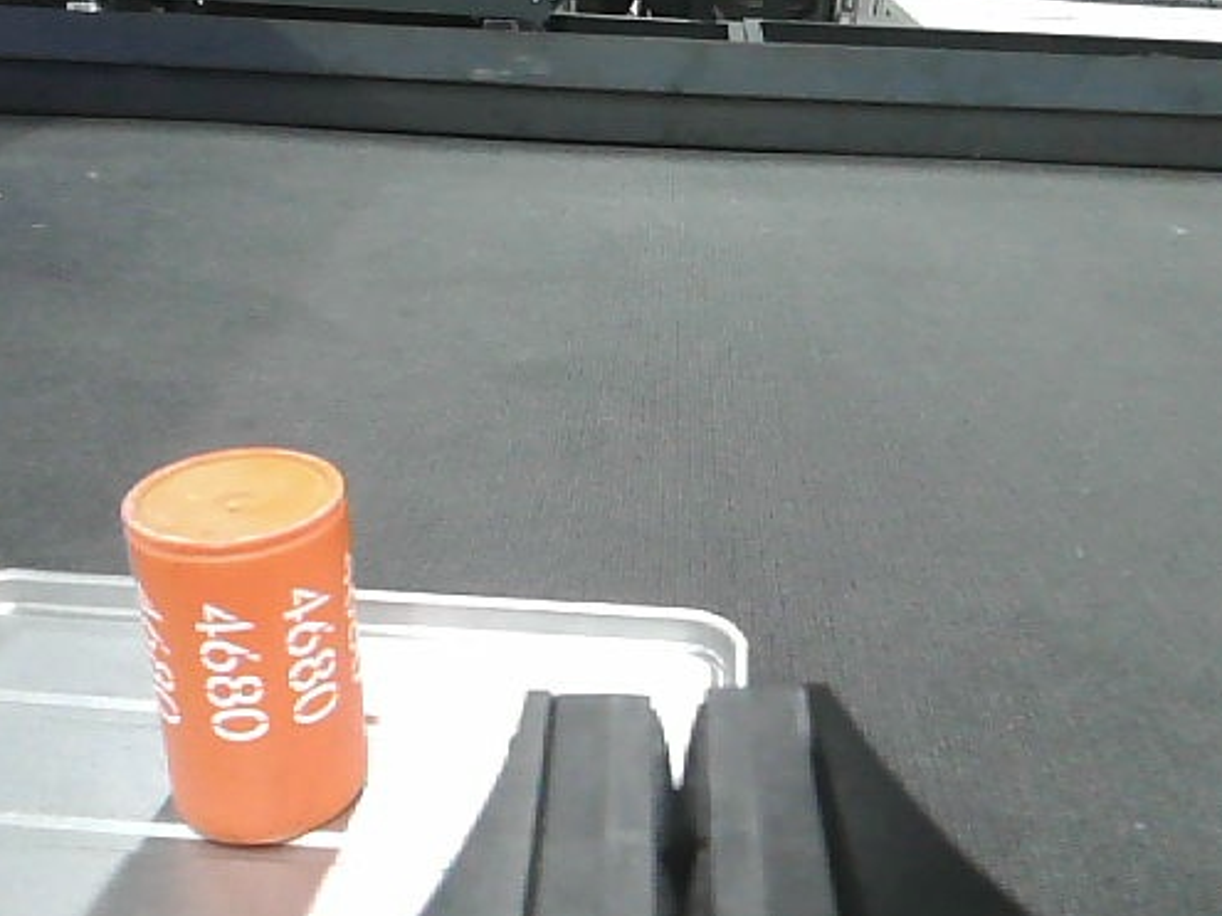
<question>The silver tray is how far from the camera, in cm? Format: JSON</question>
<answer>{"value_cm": 27.8}</answer>
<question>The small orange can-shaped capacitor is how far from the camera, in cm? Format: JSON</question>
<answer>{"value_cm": 26.1}</answer>
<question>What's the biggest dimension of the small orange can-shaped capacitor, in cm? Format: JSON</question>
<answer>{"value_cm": 9.1}</answer>
